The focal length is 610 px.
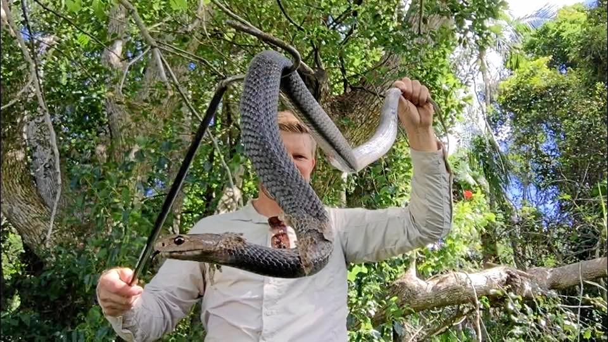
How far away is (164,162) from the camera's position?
1787mm

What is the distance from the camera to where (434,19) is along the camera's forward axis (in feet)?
8.55

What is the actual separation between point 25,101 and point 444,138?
1.95 metres

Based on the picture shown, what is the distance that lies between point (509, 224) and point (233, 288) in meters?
1.16

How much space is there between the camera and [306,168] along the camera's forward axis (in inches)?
50.2

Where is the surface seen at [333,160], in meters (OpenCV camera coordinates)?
(0.06, -0.02, 1.18)

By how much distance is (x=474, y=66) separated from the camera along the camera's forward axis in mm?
2654

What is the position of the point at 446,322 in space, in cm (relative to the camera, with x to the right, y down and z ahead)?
(71, 76, 306)

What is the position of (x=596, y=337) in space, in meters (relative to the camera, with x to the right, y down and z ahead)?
(0.74, 0.42, 1.54)

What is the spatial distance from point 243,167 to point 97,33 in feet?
4.71

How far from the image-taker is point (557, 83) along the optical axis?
1.60 m

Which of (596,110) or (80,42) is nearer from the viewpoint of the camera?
(596,110)

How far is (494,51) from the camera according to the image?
238cm

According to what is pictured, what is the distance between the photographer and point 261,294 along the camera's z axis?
3.84 ft

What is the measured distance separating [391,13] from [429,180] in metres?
1.47

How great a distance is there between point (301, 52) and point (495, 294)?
4.71ft

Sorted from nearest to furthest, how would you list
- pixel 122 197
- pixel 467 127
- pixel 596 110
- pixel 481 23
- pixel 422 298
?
pixel 596 110 → pixel 122 197 → pixel 481 23 → pixel 467 127 → pixel 422 298

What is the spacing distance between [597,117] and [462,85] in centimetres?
153

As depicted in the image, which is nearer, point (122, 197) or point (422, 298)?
point (122, 197)

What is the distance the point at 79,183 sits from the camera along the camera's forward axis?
1998 mm

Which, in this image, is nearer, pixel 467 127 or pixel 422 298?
pixel 467 127

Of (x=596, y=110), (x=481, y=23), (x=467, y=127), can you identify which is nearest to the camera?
(x=596, y=110)

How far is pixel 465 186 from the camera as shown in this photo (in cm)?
288
